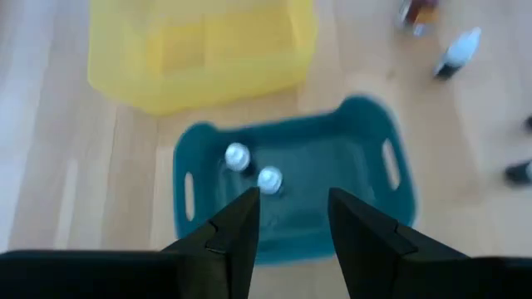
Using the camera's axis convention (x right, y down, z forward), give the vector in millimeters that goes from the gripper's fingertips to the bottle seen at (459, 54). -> (146, -99, 108)
